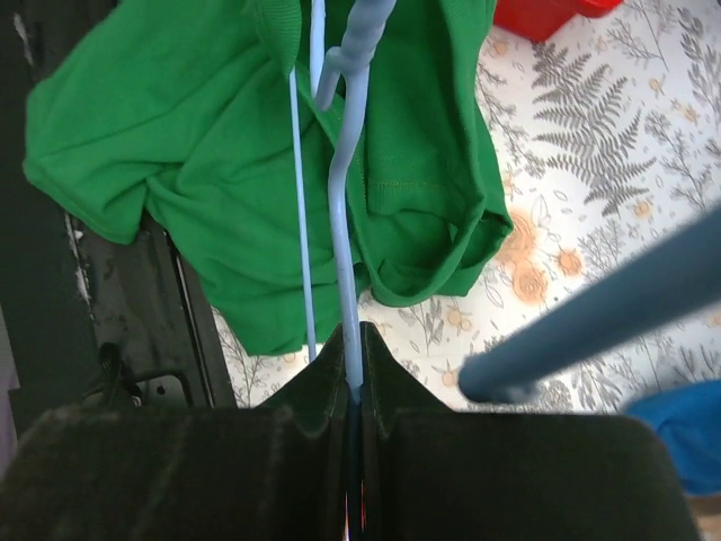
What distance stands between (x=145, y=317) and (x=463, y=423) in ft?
1.07

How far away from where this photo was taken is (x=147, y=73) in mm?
303

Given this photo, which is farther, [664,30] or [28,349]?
[664,30]

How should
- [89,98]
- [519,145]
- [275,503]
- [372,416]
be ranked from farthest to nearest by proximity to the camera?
[519,145] > [89,98] > [372,416] > [275,503]

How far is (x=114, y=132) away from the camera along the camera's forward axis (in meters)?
0.30

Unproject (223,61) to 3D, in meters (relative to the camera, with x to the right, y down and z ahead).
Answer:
(-0.095, -0.149, 0.305)

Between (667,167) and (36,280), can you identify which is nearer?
(36,280)

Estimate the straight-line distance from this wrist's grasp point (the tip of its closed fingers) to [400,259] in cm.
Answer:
16.6

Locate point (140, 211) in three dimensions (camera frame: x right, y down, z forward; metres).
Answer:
(-0.149, -0.043, 0.298)

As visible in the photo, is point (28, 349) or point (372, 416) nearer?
point (372, 416)

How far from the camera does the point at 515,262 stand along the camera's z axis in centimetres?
35.2

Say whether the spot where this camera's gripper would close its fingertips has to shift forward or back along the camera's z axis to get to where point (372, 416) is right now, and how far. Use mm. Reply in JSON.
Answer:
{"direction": "back", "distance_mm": 76}

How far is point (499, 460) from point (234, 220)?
0.28m

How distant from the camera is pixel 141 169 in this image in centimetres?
29.0

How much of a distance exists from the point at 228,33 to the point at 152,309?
198mm

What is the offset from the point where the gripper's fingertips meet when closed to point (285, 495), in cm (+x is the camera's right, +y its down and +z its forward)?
(-0.5, -0.1, -11.3)

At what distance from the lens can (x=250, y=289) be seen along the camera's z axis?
0.30m

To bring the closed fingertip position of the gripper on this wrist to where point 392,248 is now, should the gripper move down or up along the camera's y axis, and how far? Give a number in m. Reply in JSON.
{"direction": "up", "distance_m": 0.038}

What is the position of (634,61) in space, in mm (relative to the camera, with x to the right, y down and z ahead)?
(232, -182, 371)

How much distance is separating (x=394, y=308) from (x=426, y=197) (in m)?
0.09

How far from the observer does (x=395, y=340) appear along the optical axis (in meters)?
0.34

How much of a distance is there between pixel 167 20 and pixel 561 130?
1.008 feet

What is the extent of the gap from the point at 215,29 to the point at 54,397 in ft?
0.90

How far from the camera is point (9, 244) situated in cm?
30.2

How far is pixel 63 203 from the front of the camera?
0.964ft

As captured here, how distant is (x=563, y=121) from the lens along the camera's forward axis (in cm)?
36.1

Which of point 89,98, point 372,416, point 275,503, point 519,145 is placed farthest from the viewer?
point 519,145
